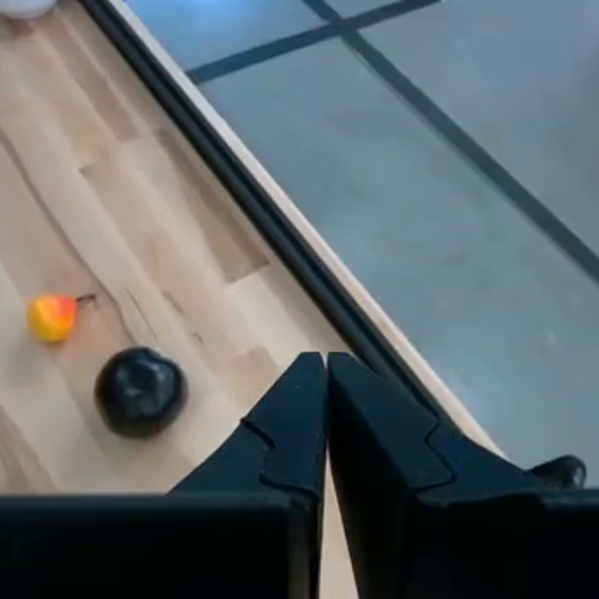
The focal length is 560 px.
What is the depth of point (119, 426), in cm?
34.4
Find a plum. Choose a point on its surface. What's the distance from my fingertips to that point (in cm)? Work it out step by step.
Where the fingertips would meet: at (338, 381), depth ≈ 10.9 cm
Plum: at (139, 393), depth ≈ 34.0 cm
Ahead = object depth − fingertip depth = 34.0 − 10.9 = 23.1 cm
Right of the fingertips ≈ -9.8 cm
Down from the fingertips ≈ 4.7 cm
Distance = √(ahead² + right² + down²) = √(23.1² + (-9.8)² + 4.7²) = 25.5 cm
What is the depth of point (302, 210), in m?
1.578
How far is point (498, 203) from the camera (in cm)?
167.6
